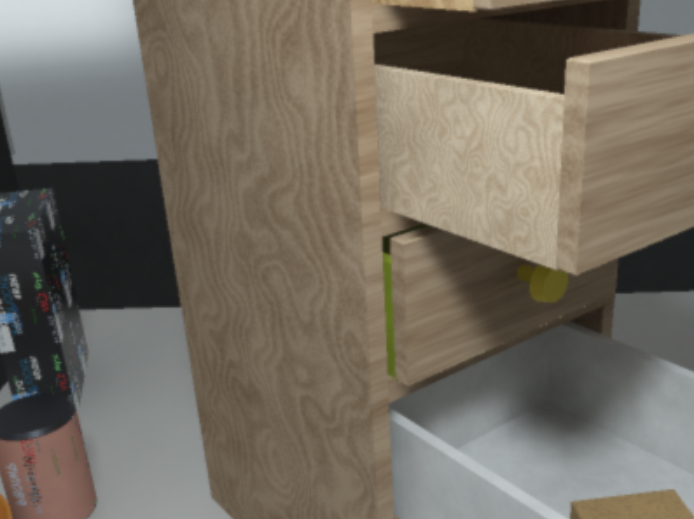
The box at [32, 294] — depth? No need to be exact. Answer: Approximately 0.88 meters
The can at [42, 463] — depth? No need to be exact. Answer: Approximately 0.72 meters
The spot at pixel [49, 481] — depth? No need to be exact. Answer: Approximately 0.73 meters
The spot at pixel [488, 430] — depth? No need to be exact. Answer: Approximately 0.64 meters
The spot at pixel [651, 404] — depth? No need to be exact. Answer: Approximately 0.59 meters
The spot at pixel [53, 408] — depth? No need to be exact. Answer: Approximately 0.75 meters
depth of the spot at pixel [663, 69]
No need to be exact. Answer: Approximately 0.37 meters
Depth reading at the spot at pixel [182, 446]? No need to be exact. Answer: Approximately 0.87 meters
